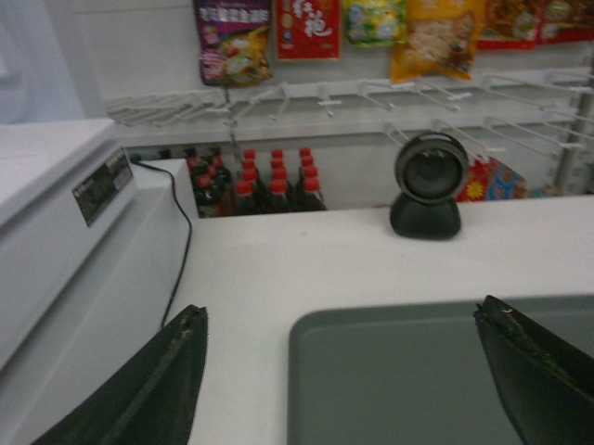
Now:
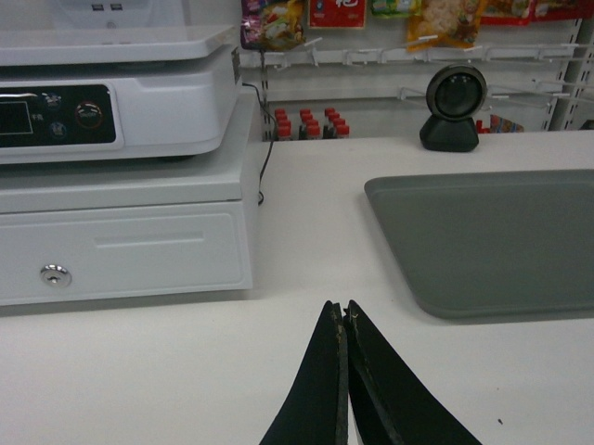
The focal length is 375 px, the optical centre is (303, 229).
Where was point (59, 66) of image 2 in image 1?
out of view
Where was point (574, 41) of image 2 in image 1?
[589, 64]
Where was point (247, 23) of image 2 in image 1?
[205, 58]
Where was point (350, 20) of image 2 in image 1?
[323, 51]
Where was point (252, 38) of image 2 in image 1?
[213, 74]
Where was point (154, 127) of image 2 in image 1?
out of view
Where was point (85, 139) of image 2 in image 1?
out of view
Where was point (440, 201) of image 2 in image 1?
[392, 353]
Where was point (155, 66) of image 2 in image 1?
out of view
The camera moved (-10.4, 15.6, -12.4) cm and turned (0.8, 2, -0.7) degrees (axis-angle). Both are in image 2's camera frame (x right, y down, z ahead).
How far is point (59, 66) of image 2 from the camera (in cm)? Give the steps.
Same point in image 1: out of view, so can't triangulate
Estimated depth ≈ 23.6 cm
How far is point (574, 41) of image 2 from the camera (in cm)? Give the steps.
Same point in image 1: (589, 64)
Lens distortion: small
Corrected for the turn = (589, 64) rotated by (-0.8, -2, 0.7) degrees = (569, 78)
Parallax in y = 78 − 41 = 37 px
Pixels from centre = 78 − 229 = -151 px
Depth = (focal length × move down − pixels from centre × move ahead) / parallax = (375 × 15.6 − (-151) × (-12.4)) / 37 = (5850 − 1872.4) / 37 = 3977.6 / 37 = 107.5 cm
